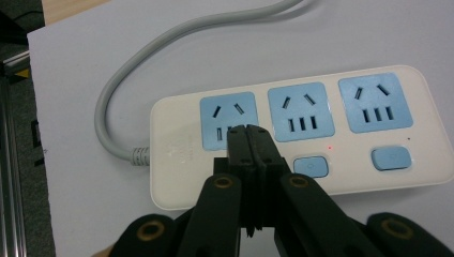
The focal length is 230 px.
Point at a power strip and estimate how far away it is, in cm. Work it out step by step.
Pixel: (352, 122)
Opposite edges: (151, 151), (441, 122)
Span in pixels = sqrt((441 - 151)^2 + (151 - 122)^2) = 291 px
Actual span: about 16.4 cm
Depth = focal length * actual span / span in pixels = 230 * 16.4 / 291 = 13.0 cm
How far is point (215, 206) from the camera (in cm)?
6.1
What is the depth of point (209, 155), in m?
0.136
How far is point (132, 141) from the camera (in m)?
0.177
